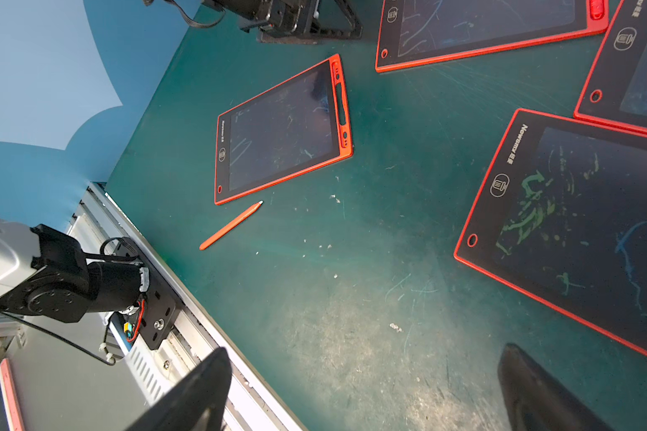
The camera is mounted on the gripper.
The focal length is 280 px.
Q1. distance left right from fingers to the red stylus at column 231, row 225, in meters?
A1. Left by 0.181 meters.

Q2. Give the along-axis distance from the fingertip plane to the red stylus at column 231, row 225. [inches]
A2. 10.7 inches.

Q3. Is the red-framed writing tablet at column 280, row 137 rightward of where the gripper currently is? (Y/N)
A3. N.

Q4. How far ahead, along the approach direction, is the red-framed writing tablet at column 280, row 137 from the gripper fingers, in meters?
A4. 0.327 meters.

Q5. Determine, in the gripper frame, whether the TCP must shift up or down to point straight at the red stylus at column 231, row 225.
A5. Down.

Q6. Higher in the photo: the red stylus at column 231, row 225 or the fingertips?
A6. The red stylus at column 231, row 225.

